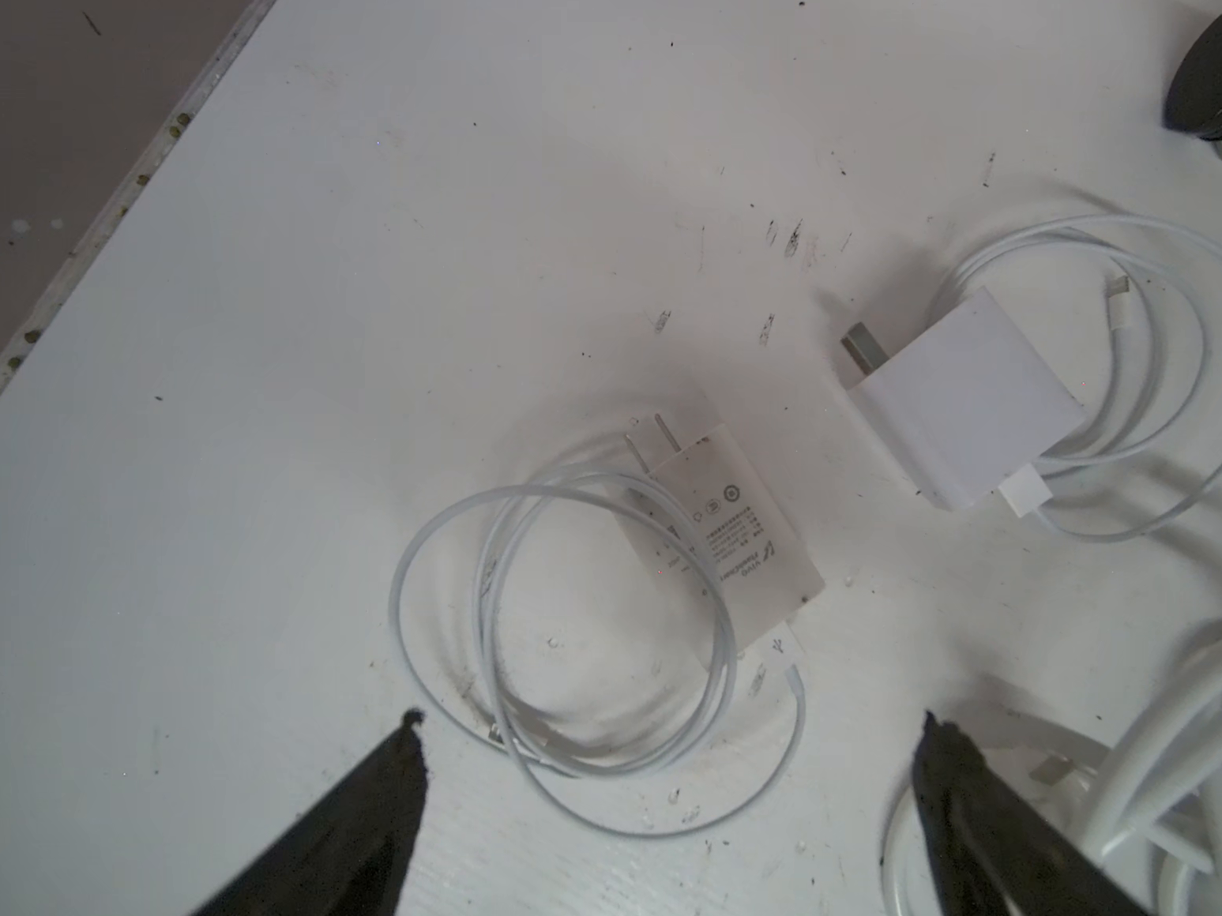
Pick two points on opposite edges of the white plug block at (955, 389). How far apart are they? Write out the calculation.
Actual size ≈ 4.9 cm
Edges: (916, 339), (1017, 469)
Size in the image = √((1017 − 916)² + (469 − 339)²) = 165 px
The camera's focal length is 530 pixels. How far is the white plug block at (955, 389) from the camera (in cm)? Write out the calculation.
Depth = focal length × actual size ÷ size in the image = 530 × 4.9 ÷ 165 = 15.7 cm
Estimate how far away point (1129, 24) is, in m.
0.23
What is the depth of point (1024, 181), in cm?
21.8
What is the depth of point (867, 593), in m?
0.19
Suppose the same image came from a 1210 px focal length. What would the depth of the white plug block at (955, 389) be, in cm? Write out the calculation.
Depth = focal length × actual size ÷ size in the image = 1210 × 4.9 ÷ 165 = 35.9 cm
